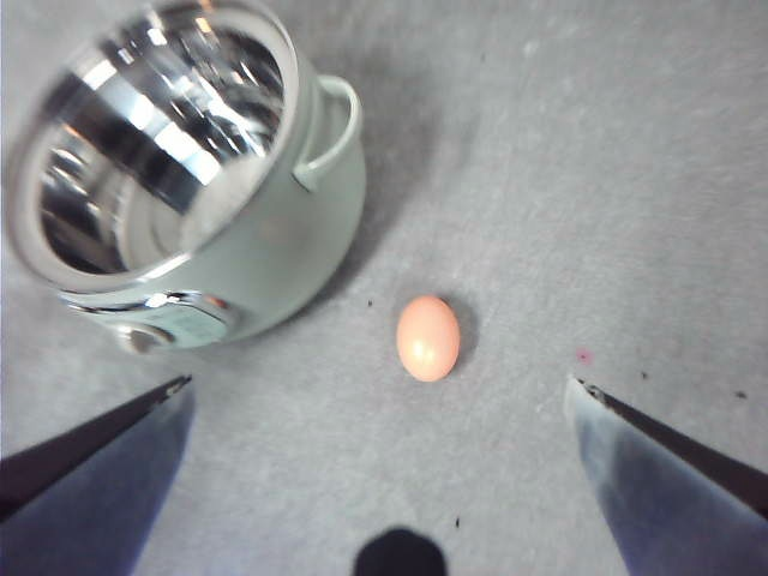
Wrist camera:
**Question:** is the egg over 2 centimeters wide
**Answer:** yep

